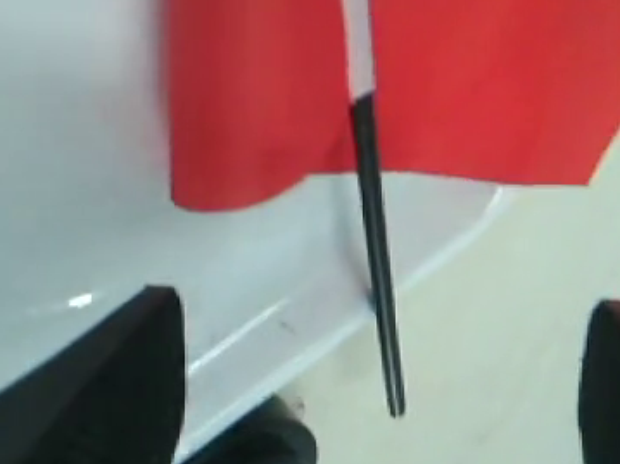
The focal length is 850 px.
### At what distance from the camera does the point at x=548, y=180 appear? No need to be exact. Use a full sentence.
The point at x=548, y=180 is at a depth of 294 mm.

### From this vantage point, how far off is the point at x=480, y=395? No need to be exact. Use a full sentence.
The point at x=480, y=395 is at a depth of 377 mm.

### Estimate how far the point at x=596, y=94 lies from the point at x=360, y=252 in the physical scene. No need to be exact. Use a full sentence.
As the crow flies, the point at x=360, y=252 to the point at x=596, y=94 is 110 mm.

